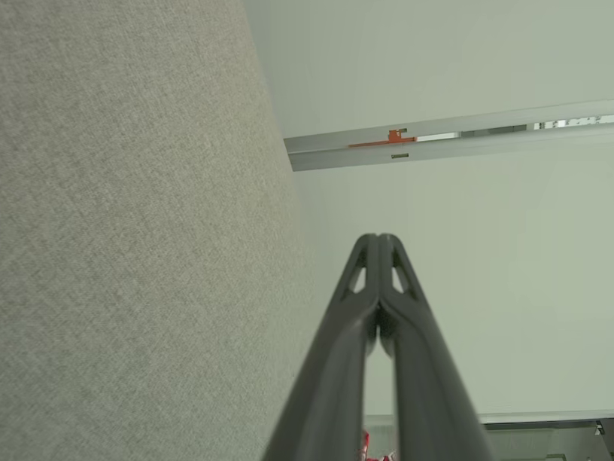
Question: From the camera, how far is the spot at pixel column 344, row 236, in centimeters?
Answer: About 86.2 centimeters

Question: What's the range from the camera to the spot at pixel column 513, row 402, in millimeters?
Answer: About 1068 millimeters

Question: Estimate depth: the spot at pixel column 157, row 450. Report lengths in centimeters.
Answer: About 21.0 centimeters

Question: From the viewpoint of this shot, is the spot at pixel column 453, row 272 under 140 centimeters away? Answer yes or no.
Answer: Yes

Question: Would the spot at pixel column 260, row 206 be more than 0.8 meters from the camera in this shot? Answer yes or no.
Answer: No

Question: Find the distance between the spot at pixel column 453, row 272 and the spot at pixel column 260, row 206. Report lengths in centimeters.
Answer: About 65.7 centimeters

